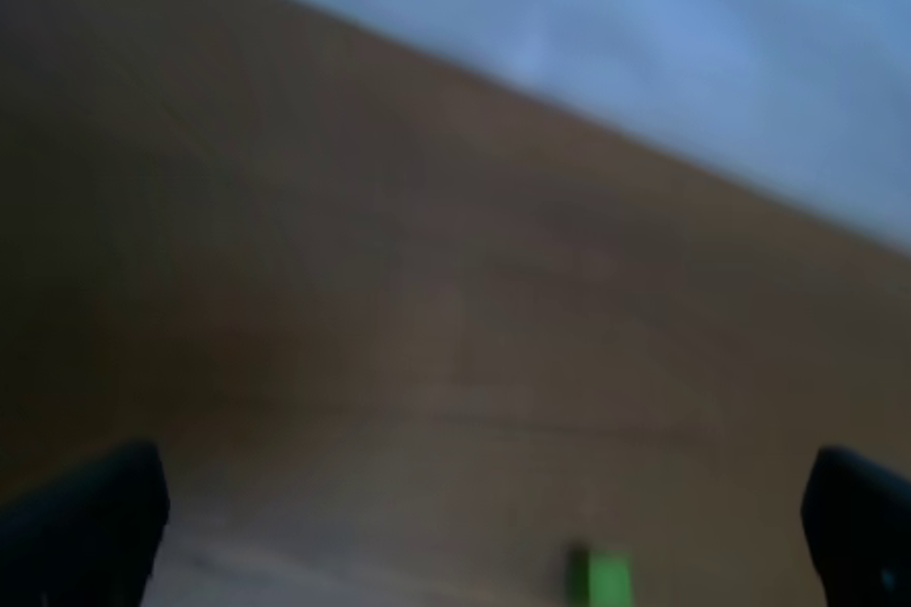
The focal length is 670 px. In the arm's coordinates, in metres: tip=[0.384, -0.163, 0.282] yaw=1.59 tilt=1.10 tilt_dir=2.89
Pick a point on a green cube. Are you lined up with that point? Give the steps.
Green cube: pixel (600, 575)
Spot straight below the gripper: (229, 590)
Error right in the picture ≈ 0.197 m
Error up in the picture ≈ 0.021 m
Picture right, in the arm's axes = (cos(yaw), sin(yaw)) = (cos(1.59), sin(1.59)) = (-0.019, 1.000)
Picture up, in the arm's axes = (-sin(yaw), cos(yaw)) = (-1.000, -0.019)
Move = error right × picture right + error up × picture up = 0.197 × (-0.019, 1.000) + 0.021 × (-1.000, -0.019) = (-0.025, 0.197) m
Goal = tip + move = (0.384, -0.163) + (-0.025, 0.197) = (0.359, 0.034) m
Length of the move = √((-0.025)² + 0.197²) = 0.199 m
Lined up (within 0.02 m)? 0.199 ≥ 0.02, so no
